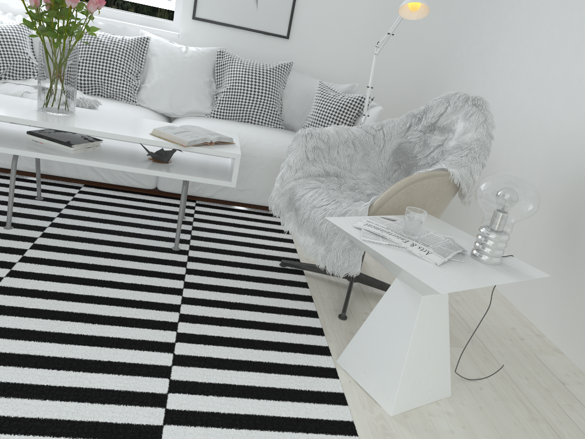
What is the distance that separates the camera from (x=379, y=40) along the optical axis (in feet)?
12.8

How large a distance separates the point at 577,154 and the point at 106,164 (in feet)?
6.94

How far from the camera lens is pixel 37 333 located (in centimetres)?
163

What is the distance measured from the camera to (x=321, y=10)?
378 centimetres

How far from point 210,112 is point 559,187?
211cm

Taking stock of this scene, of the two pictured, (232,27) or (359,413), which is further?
(232,27)

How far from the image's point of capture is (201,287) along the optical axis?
2.12m

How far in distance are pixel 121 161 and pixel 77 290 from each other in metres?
0.66

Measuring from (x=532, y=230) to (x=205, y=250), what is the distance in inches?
64.2

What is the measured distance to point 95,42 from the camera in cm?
324

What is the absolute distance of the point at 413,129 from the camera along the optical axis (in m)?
2.44

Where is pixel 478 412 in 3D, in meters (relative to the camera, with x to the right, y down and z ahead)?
(0.62, 0.65, 1.70)

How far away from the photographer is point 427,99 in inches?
157

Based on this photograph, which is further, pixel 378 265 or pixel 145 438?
pixel 378 265

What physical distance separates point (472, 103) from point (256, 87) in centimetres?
153

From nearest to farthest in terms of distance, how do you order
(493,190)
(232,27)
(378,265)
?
(493,190) → (378,265) → (232,27)

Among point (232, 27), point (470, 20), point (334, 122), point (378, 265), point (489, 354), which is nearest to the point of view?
point (489, 354)

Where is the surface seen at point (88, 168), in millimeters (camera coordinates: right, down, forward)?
(-1173, -294, 2909)

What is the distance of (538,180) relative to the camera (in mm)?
2542

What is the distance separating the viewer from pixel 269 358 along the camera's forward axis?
5.76 ft

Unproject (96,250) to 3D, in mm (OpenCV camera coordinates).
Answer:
(-872, 136, 2258)

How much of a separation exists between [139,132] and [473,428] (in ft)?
5.90

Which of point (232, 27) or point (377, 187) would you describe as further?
point (232, 27)
